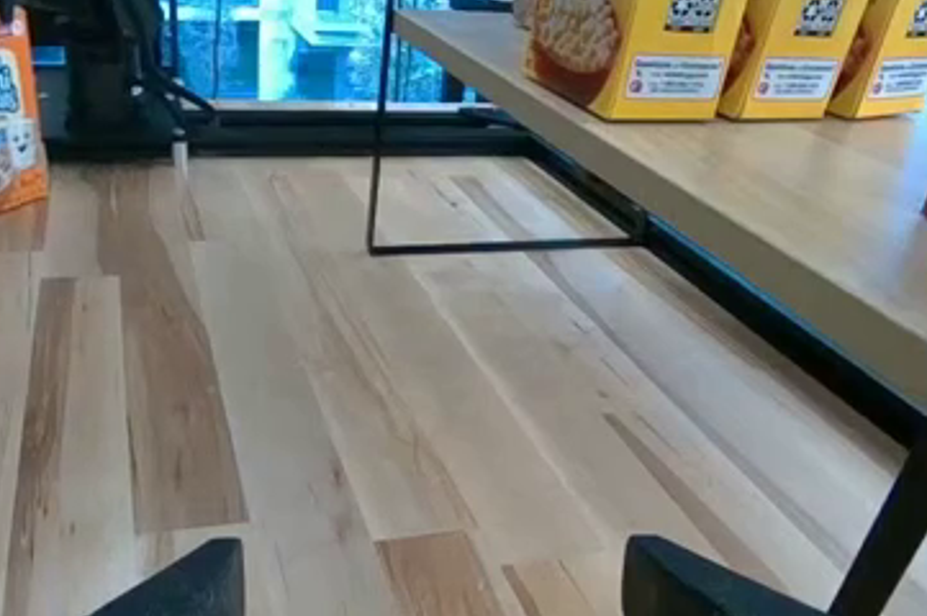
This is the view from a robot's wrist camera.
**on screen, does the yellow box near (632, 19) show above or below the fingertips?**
In the frame, the yellow box near (632, 19) is above the fingertips.

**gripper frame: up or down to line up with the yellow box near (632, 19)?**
Shift up.

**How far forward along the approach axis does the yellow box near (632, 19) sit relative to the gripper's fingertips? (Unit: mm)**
203 millimeters more.

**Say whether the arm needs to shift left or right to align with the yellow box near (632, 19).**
Right, that's it.

